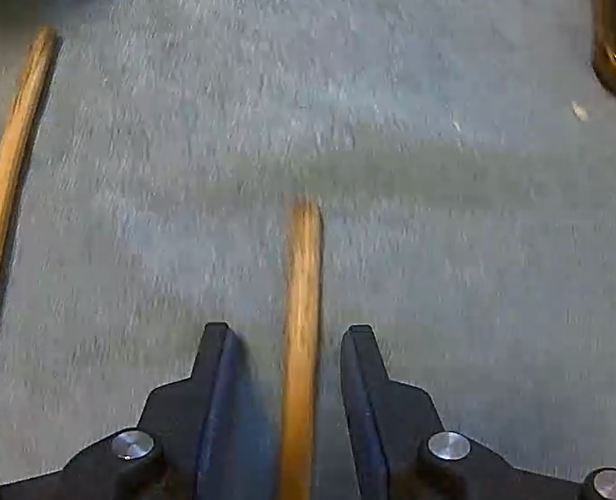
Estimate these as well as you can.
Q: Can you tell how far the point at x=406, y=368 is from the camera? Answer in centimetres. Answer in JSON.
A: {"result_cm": 12.9}
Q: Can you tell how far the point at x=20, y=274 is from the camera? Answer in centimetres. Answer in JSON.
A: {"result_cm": 12.9}
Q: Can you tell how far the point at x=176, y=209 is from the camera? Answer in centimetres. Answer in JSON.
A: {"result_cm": 13.5}
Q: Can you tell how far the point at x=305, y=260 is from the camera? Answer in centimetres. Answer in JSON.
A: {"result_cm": 13.3}
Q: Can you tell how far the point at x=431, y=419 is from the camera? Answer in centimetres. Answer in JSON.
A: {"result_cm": 8.9}
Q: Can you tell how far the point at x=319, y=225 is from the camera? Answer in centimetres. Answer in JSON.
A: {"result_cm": 13.6}
